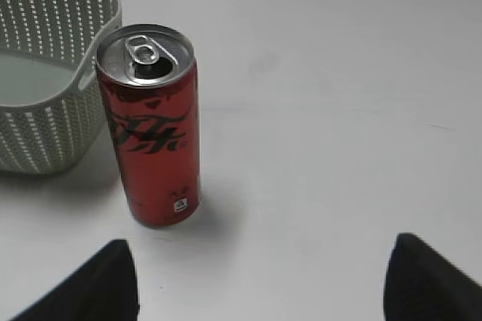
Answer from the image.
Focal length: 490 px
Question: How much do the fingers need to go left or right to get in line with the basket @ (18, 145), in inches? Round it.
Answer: Left by 6in

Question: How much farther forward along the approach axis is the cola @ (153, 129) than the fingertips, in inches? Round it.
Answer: Approx. 6in

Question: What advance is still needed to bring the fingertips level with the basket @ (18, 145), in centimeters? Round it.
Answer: Approx. 22cm

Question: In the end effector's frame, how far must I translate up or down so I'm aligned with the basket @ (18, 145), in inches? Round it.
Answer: Down by 2in

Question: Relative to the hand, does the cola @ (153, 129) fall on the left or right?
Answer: Left

